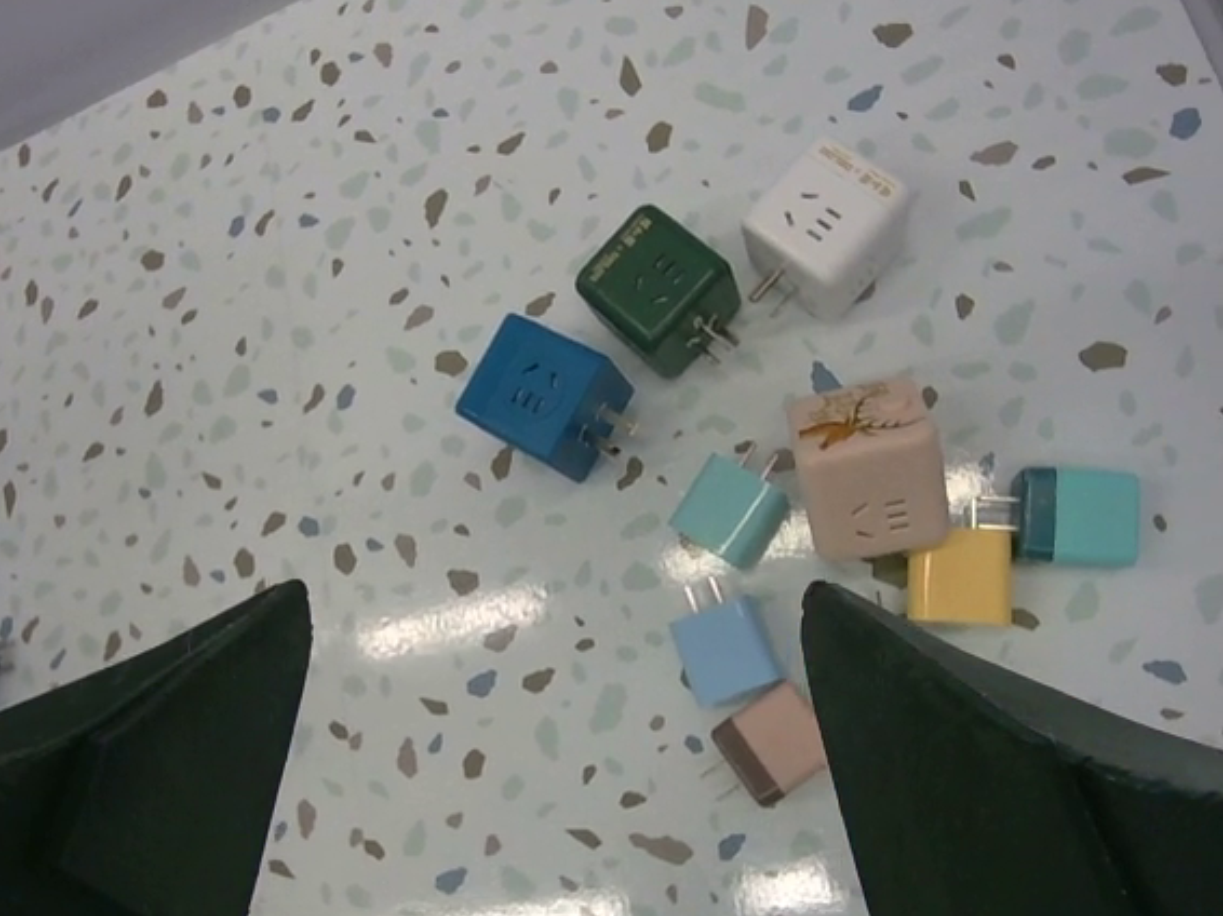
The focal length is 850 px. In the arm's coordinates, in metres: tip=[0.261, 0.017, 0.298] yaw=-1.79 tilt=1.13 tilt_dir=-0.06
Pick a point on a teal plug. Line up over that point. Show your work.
Teal plug: at (733, 510)
Going straight down, the gripper lands at: (749, 662)
Error right in the image ≈ -0.004 m
Error up in the image ≈ 0.071 m
Image right, in the arm's axes = (cos(yaw), sin(yaw)) = (cos(-1.79), sin(-1.79)) = (-0.217, -0.976)
Image up, in the arm's axes = (-sin(yaw), cos(yaw)) = (0.976, -0.217)
Move = error right * image right + error up * image up = -0.004 * (-0.217, -0.976) + 0.071 * (0.976, -0.217) = (0.070, -0.012) m
Target = tip + move = (0.261, 0.017) + (0.070, -0.012) = (0.331, 0.005) m
Distance to move = sqrt(0.070^2 + (-0.012)^2) = 0.071 m
Lined up before the move (within 0.02 m)? 0.071 >= 0.02, so no
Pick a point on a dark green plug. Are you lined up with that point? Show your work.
Dark green plug: at (657, 284)
Going straight down, the gripper lands at: (749, 662)
Error right in the image ≈ -0.029 m
Error up in the image ≈ 0.175 m
Image right, in the arm's axes = (cos(yaw), sin(yaw)) = (cos(-1.79), sin(-1.79)) = (-0.217, -0.976)
Image up, in the arm's axes = (-sin(yaw), cos(yaw)) = (0.976, -0.217)
Move = error right * image right + error up * image up = -0.029 * (-0.217, -0.976) + 0.175 * (0.976, -0.217) = (0.177, -0.010) m
Target = tip + move = (0.261, 0.017) + (0.177, -0.010) = (0.438, 0.007) m
Distance to move = sqrt(0.177^2 + (-0.010)^2) = 0.177 m
Lined up (within 0.02 m)? 0.177 >= 0.02, so no
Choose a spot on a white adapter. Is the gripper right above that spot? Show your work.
White adapter: at (826, 230)
Going straight down, the gripper lands at: (749, 662)
Error right in the image ≈ 0.049 m
Error up in the image ≈ 0.188 m
Image right, in the arm's axes = (cos(yaw), sin(yaw)) = (cos(-1.79), sin(-1.79)) = (-0.217, -0.976)
Image up, in the arm's axes = (-sin(yaw), cos(yaw)) = (0.976, -0.217)
Move = error right * image right + error up * image up = 0.049 * (-0.217, -0.976) + 0.188 * (0.976, -0.217) = (0.173, -0.089) m
Target = tip + move = (0.261, 0.017) + (0.173, -0.089) = (0.434, -0.072) m
Distance to move = sqrt(0.173^2 + (-0.089)^2) = 0.195 m
Lined up (within 0.02 m)? 0.195 >= 0.02, so no
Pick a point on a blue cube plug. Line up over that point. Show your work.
Blue cube plug: at (541, 392)
Going straight down, the gripper lands at: (749, 662)
Error right in the image ≈ -0.087 m
Error up in the image ≈ 0.128 m
Image right, in the arm's axes = (cos(yaw), sin(yaw)) = (cos(-1.79), sin(-1.79)) = (-0.217, -0.976)
Image up, in the arm's axes = (-sin(yaw), cos(yaw)) = (0.976, -0.217)
Move = error right * image right + error up * image up = -0.087 * (-0.217, -0.976) + 0.128 * (0.976, -0.217) = (0.144, 0.057) m
Target = tip + move = (0.261, 0.017) + (0.144, 0.057) = (0.405, 0.074) m
Distance to move = sqrt(0.144^2 + 0.057^2) = 0.155 m
Lined up before the move (within 0.02 m)? 0.155 >= 0.02, so no
